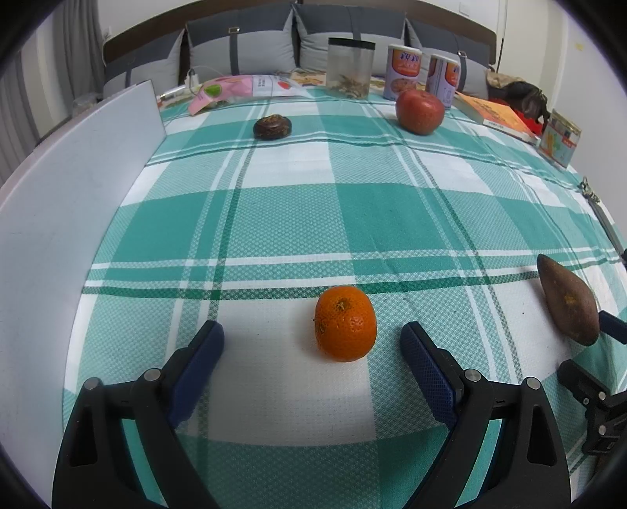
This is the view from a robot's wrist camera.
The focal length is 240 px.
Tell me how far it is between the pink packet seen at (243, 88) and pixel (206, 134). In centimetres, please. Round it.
Approximately 14 cm
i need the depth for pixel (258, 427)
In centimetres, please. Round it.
Approximately 9 cm
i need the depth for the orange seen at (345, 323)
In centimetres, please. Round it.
Approximately 9 cm
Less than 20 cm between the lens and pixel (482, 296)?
Yes
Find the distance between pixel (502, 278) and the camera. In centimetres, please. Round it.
Approximately 13 cm
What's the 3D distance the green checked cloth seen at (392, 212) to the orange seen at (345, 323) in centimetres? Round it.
Approximately 11 cm
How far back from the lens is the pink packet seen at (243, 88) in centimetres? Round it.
Approximately 33 cm
